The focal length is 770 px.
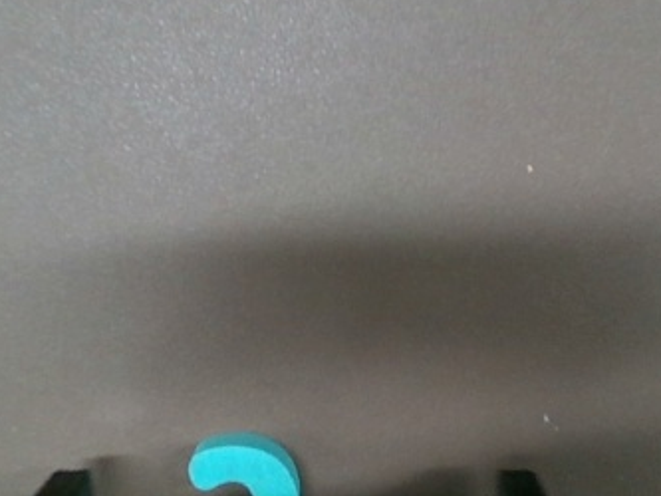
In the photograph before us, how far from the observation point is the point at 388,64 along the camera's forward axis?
151mm

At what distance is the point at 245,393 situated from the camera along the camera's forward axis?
15.9cm

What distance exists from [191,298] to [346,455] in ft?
0.148

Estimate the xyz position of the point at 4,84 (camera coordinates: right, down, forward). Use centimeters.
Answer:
(-6.5, -3.3, 15.1)

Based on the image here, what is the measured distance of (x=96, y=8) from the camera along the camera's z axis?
0.490 feet

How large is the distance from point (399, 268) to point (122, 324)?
0.188 feet

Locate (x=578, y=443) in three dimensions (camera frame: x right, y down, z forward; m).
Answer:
(0.051, 0.040, 0.161)

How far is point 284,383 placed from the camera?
0.159 m

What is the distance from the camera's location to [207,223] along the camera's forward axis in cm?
15.5

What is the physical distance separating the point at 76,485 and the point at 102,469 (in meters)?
0.013

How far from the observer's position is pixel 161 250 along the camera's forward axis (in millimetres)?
156

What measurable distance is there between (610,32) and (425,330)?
7.0 centimetres

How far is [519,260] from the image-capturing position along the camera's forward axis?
0.156 meters

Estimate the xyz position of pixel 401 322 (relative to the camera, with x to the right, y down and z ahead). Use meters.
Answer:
(0.015, 0.015, 0.157)

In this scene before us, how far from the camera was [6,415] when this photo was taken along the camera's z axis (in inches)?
6.28

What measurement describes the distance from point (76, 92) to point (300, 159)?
0.046m

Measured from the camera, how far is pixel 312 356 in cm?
15.8

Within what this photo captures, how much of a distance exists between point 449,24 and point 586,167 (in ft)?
0.130
